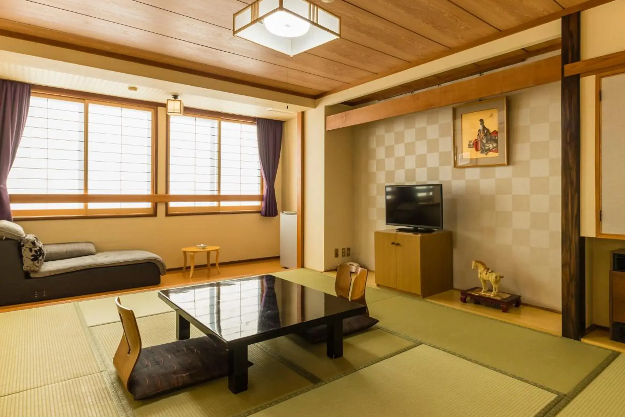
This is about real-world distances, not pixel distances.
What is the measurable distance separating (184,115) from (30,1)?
304 centimetres

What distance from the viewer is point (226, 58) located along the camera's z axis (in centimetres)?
407

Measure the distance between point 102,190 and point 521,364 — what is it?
557 centimetres

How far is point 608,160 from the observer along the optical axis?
270 cm

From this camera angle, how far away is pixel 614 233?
269cm

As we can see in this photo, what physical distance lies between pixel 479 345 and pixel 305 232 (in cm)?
355

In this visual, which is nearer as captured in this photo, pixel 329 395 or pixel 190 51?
pixel 329 395

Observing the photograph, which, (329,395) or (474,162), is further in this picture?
(474,162)

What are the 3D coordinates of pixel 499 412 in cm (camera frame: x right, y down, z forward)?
(98, 106, 193)

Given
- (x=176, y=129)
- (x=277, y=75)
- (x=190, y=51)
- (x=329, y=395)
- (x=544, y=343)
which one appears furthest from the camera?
(x=176, y=129)

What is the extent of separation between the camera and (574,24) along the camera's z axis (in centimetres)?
281

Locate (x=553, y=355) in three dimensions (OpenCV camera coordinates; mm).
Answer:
(1710, 1041, 2588)

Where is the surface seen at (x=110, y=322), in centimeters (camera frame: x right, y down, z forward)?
(-181, 102, 351)

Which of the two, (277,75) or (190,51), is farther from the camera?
(277,75)

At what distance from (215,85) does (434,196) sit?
2948mm

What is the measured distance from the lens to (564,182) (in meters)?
2.91

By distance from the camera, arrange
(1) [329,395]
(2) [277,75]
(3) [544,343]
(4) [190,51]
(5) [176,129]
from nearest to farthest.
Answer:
(1) [329,395] < (3) [544,343] < (4) [190,51] < (2) [277,75] < (5) [176,129]

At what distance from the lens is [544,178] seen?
12.0 feet

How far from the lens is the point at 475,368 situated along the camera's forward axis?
7.95ft

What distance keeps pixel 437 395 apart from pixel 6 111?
5.65 m

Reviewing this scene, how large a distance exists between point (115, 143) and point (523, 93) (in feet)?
17.8

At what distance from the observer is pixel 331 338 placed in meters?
2.65

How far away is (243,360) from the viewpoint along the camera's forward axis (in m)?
2.23
